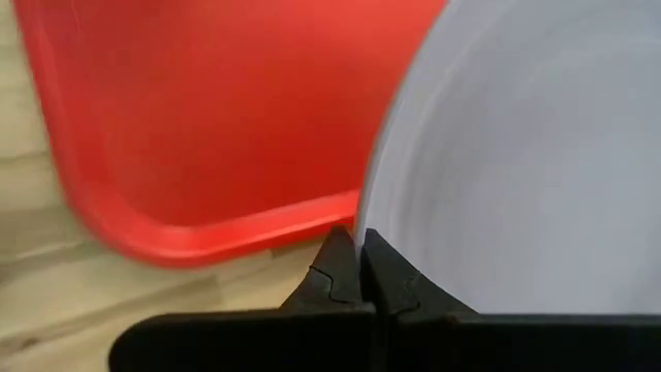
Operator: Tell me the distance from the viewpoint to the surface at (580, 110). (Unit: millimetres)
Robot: roughly 132mm
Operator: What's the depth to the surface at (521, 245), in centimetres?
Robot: roughly 14.5cm
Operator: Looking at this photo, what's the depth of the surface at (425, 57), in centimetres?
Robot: roughly 10.2cm
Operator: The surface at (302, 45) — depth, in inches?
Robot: roughly 10.2in
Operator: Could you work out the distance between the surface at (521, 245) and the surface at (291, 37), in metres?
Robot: roughly 0.212m
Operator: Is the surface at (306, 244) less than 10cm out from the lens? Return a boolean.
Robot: false
